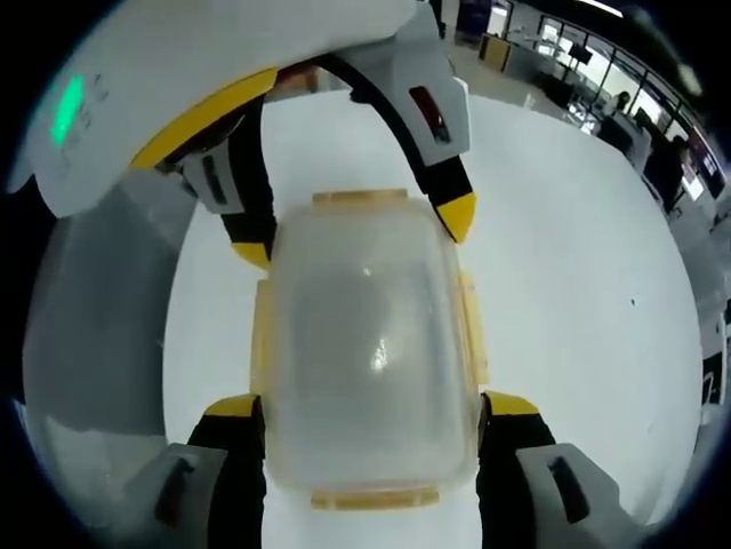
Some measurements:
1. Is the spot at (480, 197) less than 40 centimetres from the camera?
yes
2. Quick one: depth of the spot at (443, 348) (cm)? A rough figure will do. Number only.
13
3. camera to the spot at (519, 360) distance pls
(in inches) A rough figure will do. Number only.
7
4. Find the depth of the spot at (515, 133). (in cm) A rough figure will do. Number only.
32
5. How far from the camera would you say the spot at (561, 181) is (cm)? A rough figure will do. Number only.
27
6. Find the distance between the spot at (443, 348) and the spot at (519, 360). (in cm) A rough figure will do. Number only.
10
